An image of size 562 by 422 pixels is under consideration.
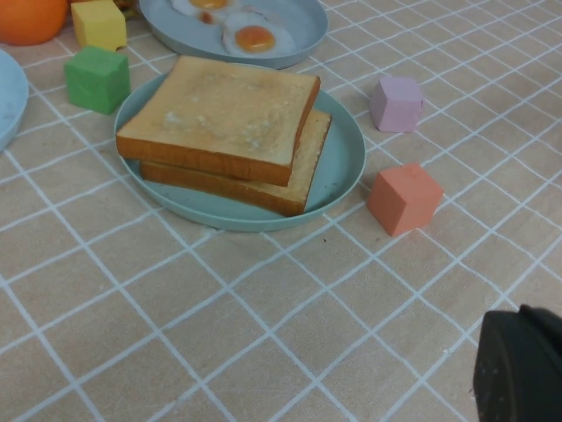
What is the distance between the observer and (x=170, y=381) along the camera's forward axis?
11.15 inches

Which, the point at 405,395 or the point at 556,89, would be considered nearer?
the point at 405,395

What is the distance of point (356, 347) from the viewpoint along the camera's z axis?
31.4 cm

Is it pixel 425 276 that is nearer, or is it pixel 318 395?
pixel 318 395

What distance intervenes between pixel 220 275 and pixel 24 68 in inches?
10.47

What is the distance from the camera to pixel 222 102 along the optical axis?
1.314 feet

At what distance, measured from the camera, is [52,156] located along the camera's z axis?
0.39 metres

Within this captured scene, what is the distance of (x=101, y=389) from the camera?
0.28 m

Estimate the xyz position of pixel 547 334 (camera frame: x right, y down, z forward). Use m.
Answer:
(0.052, 0.024, 0.100)

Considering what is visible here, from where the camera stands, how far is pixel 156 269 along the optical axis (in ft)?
1.10

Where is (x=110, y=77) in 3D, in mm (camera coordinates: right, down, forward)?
(-129, -102, 415)

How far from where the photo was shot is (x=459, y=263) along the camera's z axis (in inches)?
14.87

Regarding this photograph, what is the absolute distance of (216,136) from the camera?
36.7 centimetres

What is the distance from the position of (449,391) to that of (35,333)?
0.23 m

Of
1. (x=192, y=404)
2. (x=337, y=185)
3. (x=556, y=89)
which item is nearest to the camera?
(x=192, y=404)

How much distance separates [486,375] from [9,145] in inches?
14.97

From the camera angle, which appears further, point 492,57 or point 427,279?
point 492,57

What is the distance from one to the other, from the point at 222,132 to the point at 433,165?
0.647ft

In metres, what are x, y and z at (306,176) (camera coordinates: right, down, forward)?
(0.019, -0.026, 0.392)

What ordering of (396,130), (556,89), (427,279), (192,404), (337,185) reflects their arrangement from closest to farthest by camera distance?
(192,404) < (427,279) < (337,185) < (396,130) < (556,89)

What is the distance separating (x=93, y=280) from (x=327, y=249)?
0.496ft

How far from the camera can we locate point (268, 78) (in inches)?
17.10

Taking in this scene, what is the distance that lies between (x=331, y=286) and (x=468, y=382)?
0.10 m
